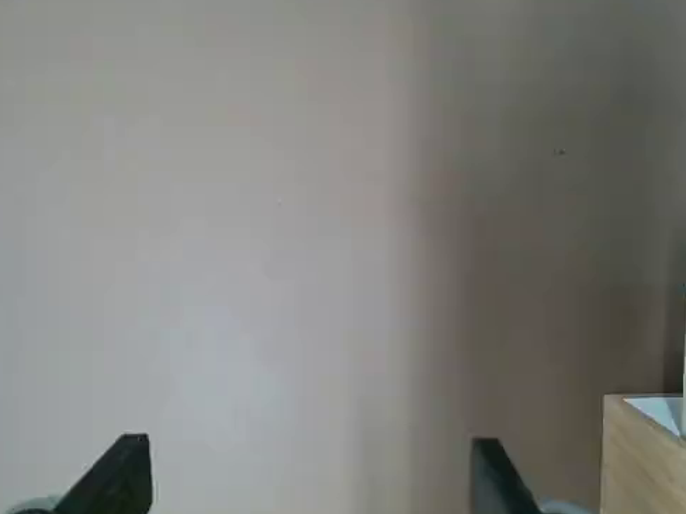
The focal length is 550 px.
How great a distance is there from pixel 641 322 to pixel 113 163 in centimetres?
58.9

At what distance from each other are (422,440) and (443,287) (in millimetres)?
171

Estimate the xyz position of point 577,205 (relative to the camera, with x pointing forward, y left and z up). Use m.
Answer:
(0.573, -0.246, 0.054)

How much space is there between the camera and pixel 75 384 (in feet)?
1.96

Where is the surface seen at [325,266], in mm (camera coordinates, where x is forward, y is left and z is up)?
(582, 19, -10)

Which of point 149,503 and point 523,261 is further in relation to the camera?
point 523,261

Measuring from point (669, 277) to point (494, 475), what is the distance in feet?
1.83

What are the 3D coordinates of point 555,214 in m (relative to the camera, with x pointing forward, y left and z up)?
(0.574, -0.224, 0.045)

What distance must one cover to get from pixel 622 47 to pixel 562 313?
282 mm

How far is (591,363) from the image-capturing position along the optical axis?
58.6 centimetres

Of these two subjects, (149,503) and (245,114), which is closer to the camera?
(149,503)

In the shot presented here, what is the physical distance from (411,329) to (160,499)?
34.0 centimetres

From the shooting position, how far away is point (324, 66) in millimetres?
566

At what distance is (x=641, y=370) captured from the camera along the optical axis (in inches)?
23.03

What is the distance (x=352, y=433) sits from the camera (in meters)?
0.60

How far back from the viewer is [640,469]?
0.52 meters

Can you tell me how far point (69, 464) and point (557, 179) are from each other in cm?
61.9

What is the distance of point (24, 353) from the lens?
594mm

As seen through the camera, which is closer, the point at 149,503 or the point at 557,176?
the point at 149,503

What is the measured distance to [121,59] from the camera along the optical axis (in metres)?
0.57

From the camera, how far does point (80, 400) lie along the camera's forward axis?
597 millimetres
